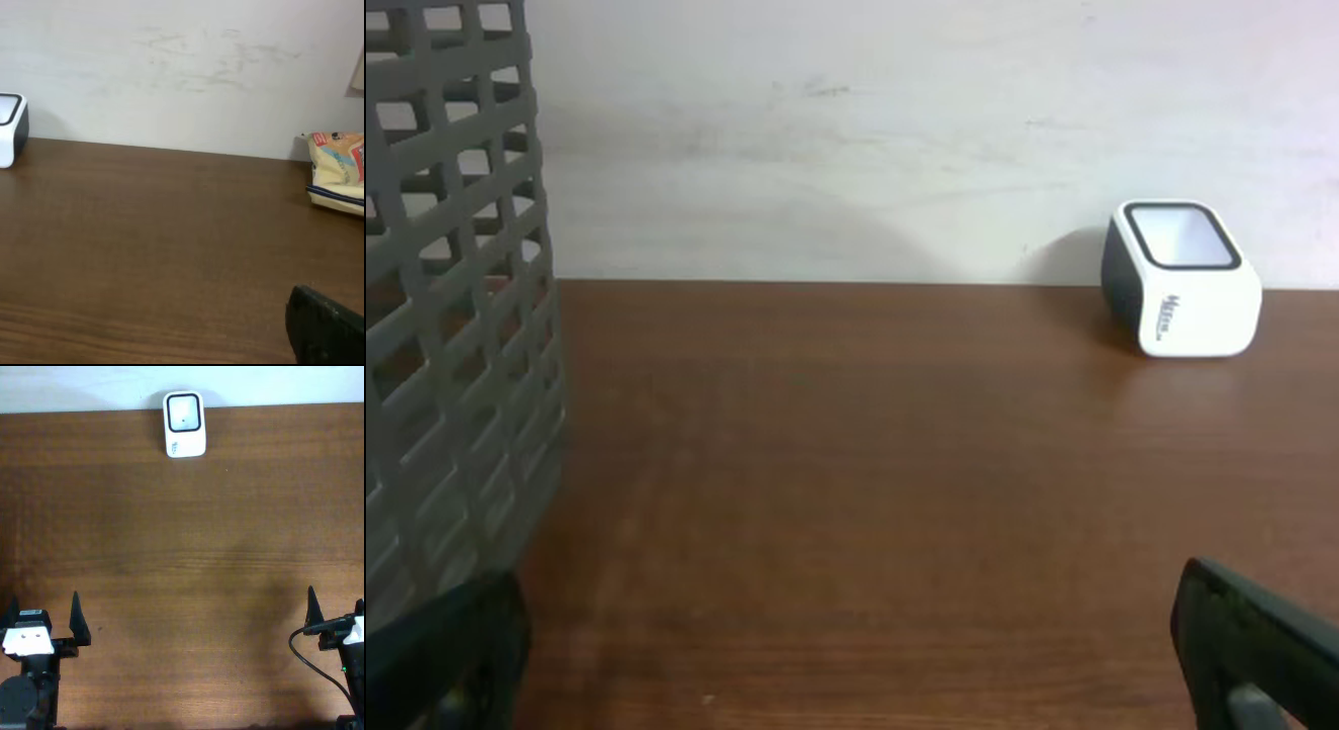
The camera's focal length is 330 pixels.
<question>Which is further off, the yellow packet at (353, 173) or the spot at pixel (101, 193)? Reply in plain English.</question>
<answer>The yellow packet at (353, 173) is the farther one.</answer>
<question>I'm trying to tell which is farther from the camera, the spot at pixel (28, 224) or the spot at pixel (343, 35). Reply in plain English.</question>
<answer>It would be the spot at pixel (343, 35).</answer>
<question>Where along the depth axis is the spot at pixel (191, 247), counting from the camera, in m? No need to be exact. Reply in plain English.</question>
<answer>I'd say 0.39 m.</answer>
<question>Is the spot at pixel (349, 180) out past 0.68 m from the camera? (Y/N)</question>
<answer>N</answer>
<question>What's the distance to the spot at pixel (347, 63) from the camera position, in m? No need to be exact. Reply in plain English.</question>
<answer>Close to 0.57 m.</answer>
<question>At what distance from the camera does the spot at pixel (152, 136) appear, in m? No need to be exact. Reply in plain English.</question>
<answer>The spot at pixel (152, 136) sits about 0.62 m away.</answer>
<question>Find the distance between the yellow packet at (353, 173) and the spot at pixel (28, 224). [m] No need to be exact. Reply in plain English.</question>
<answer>approx 0.47 m</answer>
